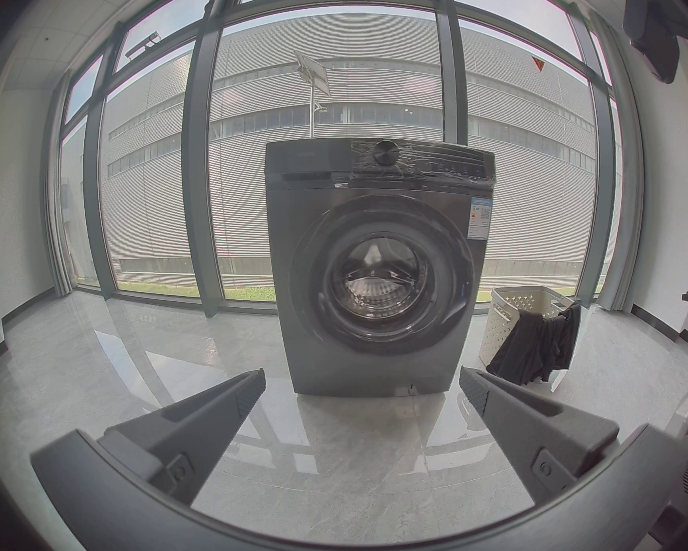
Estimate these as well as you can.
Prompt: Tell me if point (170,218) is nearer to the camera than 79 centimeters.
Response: no

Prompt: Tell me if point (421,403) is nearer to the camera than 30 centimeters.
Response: no

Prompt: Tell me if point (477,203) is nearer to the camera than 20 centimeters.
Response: no

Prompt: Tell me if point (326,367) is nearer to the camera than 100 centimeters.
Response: yes

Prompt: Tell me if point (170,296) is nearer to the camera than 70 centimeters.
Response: no

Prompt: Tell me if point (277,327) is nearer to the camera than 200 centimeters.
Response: yes

